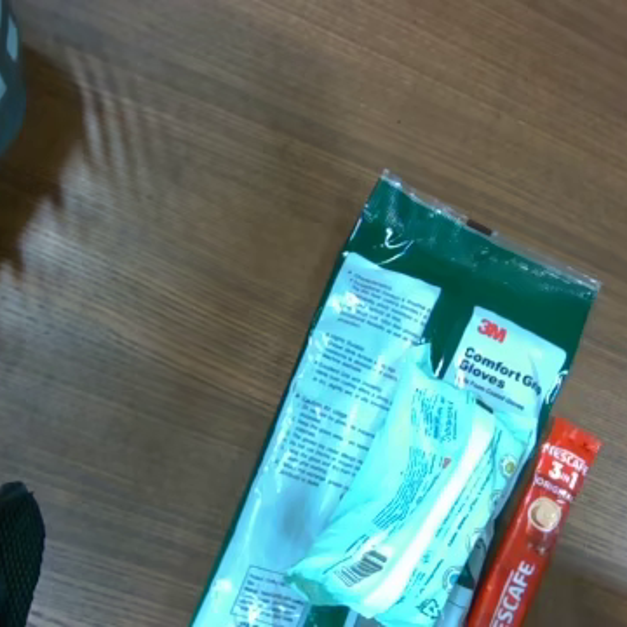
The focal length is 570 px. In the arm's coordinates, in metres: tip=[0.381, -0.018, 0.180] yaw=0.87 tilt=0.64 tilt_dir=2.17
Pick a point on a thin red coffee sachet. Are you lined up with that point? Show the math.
Thin red coffee sachet: at (566, 453)
Where the gripper would land if it went straight down: (284, 442)
Gap right in the picture: about 0.151 m
Gap up in the picture: about -0.007 m
Picture right, in the arm's axes = (cos(yaw), sin(yaw)) = (cos(0.87), sin(0.87)) = (0.645, 0.764)
Picture up, in the arm's axes = (-sin(yaw), cos(yaw)) = (-0.764, 0.645)
Move = gap right * picture right + gap up * picture up = 0.151 * (0.645, 0.764) + (-0.007) * (-0.764, 0.645) = (0.103, 0.111) m
Target = tip + move = (0.381, -0.018) + (0.103, 0.111) = (0.484, 0.093) m
Length of the move = sqrt(0.103^2 + 0.111^2) = 0.151 m
Lined up (within 0.02 m)? 0.151 >= 0.02, so no
